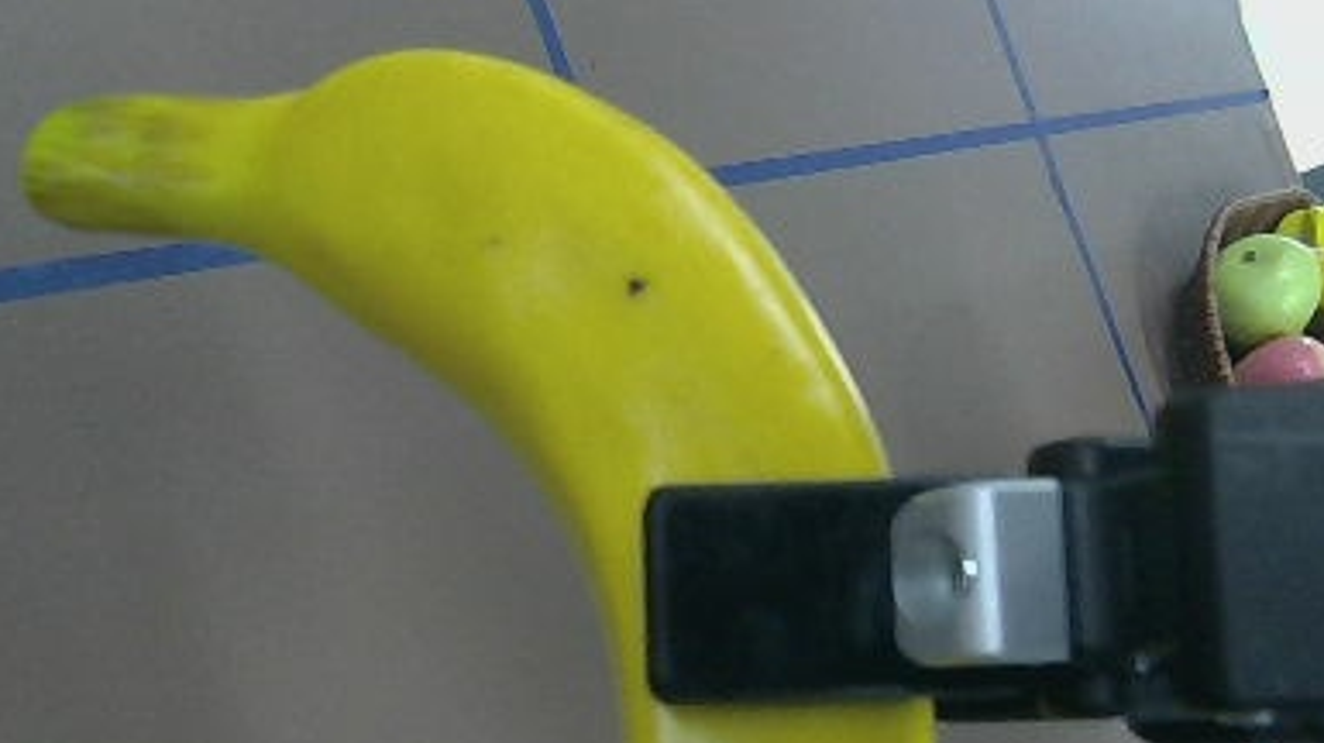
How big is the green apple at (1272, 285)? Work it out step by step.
True span: about 6.6 cm
Opposite edges: (1219, 300), (1322, 272)
Span in pixels = sqrt((1322 - 1219)^2 + (300 - 272)^2) = 107 px
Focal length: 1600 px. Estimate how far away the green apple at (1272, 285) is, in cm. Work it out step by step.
Distance = focal length * true span / span in pixels = 1600 * 6.6 / 107 = 98.7 cm
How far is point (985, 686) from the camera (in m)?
0.17
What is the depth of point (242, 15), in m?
0.56
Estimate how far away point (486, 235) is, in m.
0.22
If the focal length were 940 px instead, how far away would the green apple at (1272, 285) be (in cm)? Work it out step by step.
Distance = focal length * true span / span in pixels = 940 * 6.6 / 107 = 58.0 cm
